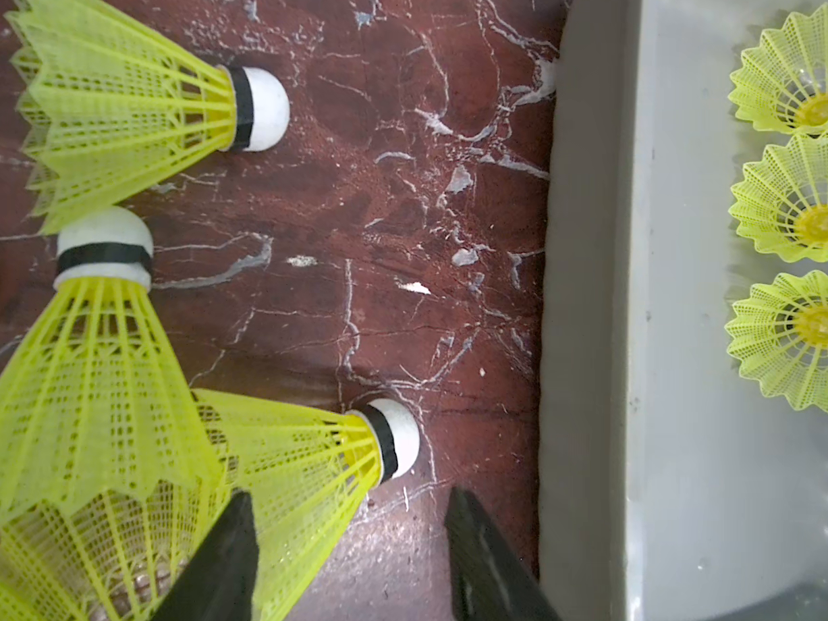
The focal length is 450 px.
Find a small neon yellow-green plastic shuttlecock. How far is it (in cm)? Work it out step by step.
Pixel: (818, 197)
Opposite edges: (816, 138), (818, 261)
Apparent size = √((818 - 816)² + (261 - 138)²) = 123 px
Real size ≈ 6.3 cm
Depth = focal length · real size / apparent size = 450 · 6.3 / 123 = 23.0 cm
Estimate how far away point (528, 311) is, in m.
0.209
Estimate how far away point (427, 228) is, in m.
0.193
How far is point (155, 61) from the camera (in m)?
0.121
